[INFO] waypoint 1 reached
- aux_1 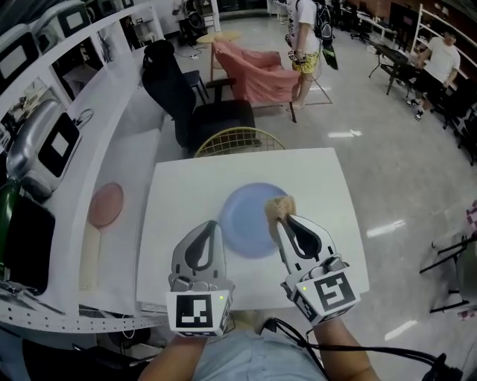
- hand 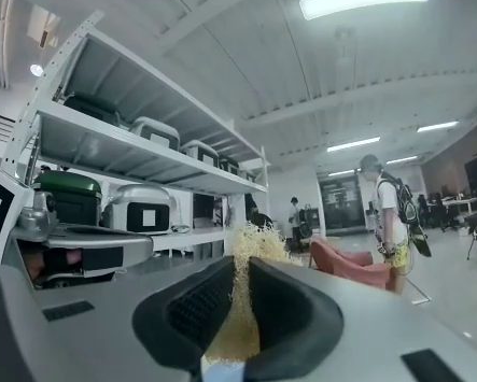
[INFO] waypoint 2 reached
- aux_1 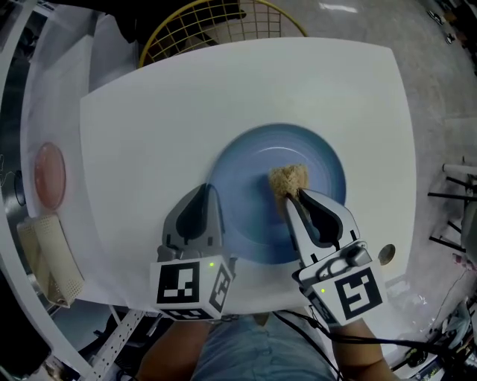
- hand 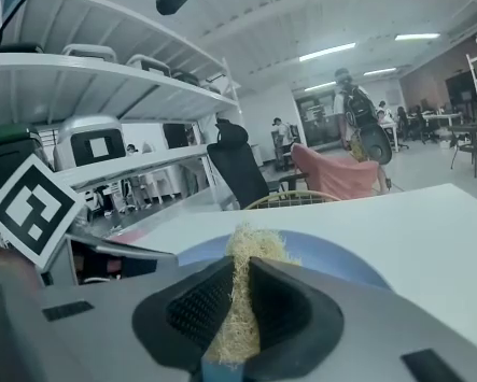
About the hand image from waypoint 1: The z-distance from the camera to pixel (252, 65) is 1.69m.
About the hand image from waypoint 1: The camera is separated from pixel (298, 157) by 4.58m.
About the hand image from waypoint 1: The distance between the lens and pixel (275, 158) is 4.65m.
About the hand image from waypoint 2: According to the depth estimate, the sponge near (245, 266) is 0.11m from the camera.
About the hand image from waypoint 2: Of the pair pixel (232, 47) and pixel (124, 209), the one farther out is pixel (124, 209).
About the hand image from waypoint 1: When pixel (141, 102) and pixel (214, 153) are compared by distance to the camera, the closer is pixel (141, 102).
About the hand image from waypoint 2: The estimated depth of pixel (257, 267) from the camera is 0.10m.
